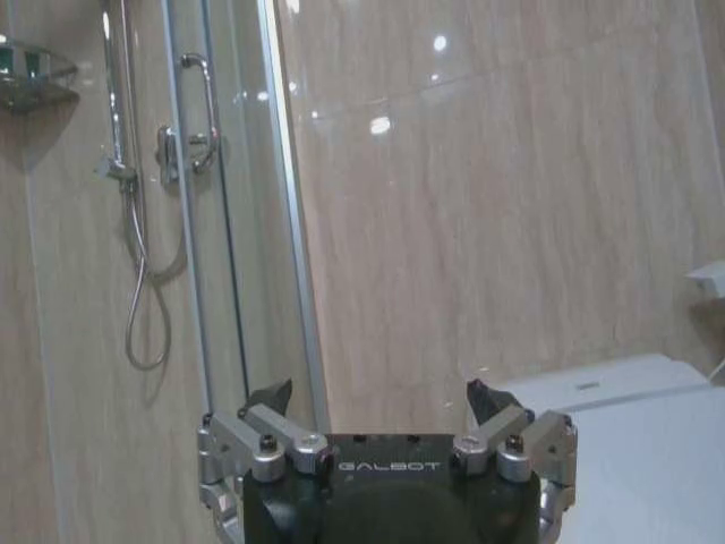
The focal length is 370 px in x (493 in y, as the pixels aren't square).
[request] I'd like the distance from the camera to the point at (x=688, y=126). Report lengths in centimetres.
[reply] ~91 cm
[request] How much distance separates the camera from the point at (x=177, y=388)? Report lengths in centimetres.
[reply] ~109 cm
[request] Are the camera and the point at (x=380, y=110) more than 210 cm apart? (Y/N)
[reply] N
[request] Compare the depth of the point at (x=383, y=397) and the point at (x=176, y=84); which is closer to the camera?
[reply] The point at (x=176, y=84)
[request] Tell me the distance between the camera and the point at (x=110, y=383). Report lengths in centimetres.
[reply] ~112 cm
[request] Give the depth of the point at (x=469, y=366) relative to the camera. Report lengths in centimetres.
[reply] ~98 cm
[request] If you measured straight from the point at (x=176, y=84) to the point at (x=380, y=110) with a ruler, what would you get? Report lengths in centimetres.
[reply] ~57 cm
